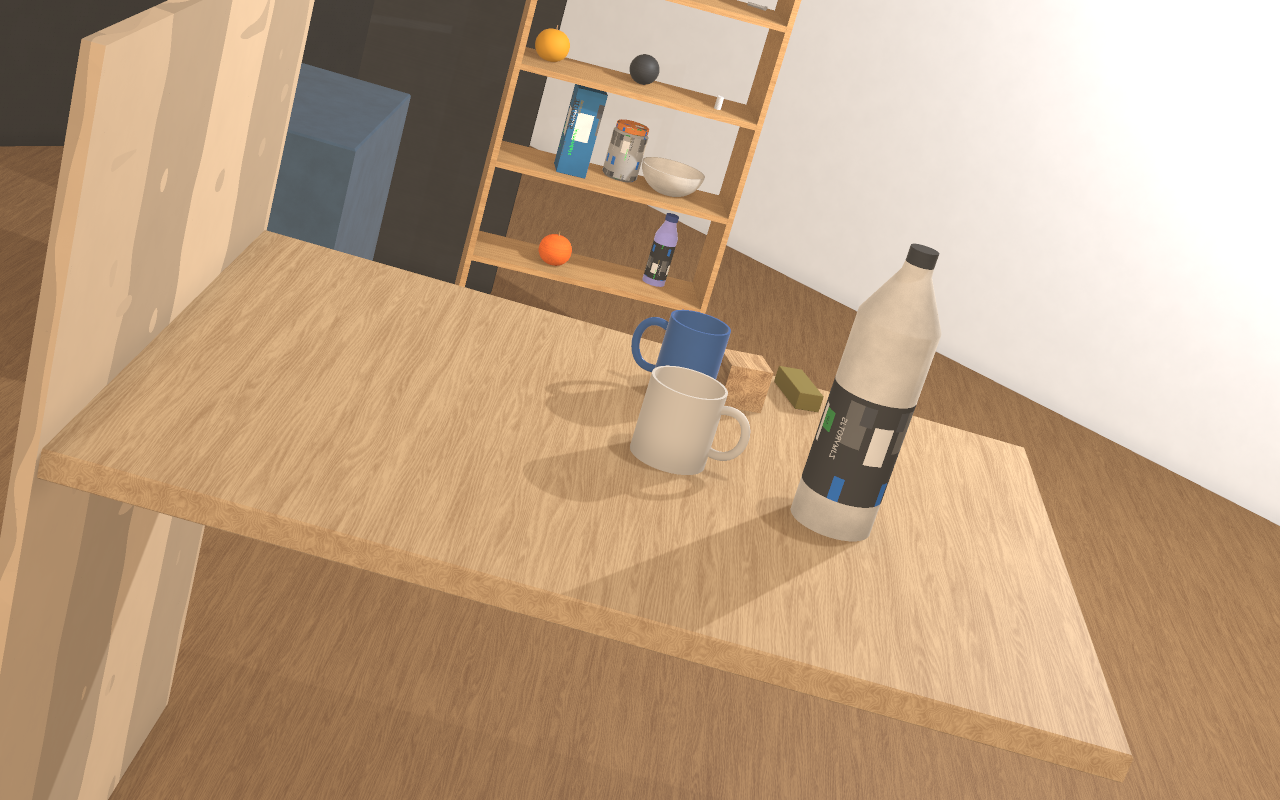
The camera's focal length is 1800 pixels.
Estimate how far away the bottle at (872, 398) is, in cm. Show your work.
Physical span ≈ 31.6 cm
Endpoints: (826, 535), (925, 246)
Span in pixels = √((925 - 826)² + (535 - 246)²) = 305 px
Distance = focal length × physical span / span in pixels = 1800 × 31.6 / 305 = 186.5 cm
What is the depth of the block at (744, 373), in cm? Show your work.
Physical span ≈ 6.8 cm
Endpoints: (735, 407), (751, 354)
Span in pixels = √((751 - 735)² + (407 - 354)²) = 55 px
Distance = focal length × physical span / span in pixels = 1800 × 6.8 / 55 = 222.5 cm
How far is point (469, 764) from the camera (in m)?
2.595
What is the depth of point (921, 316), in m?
1.789
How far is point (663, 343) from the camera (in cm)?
209.0
